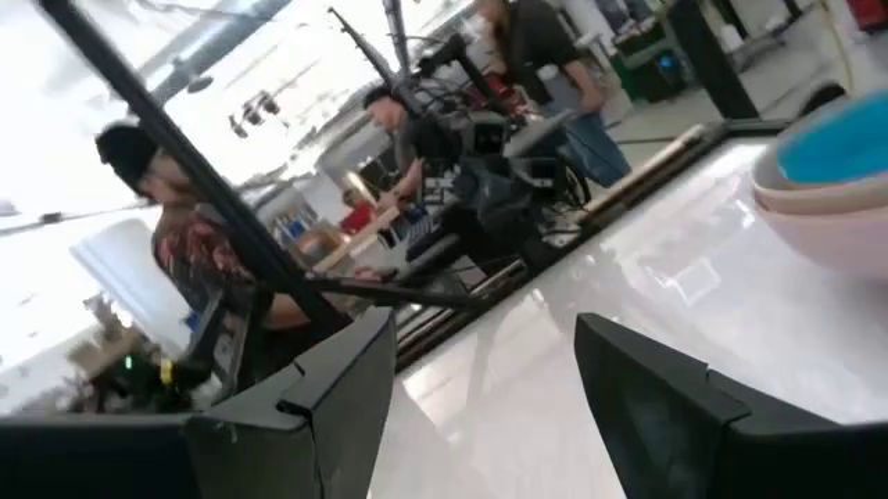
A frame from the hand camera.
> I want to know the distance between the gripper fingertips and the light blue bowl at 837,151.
Estimated at 39.9cm.
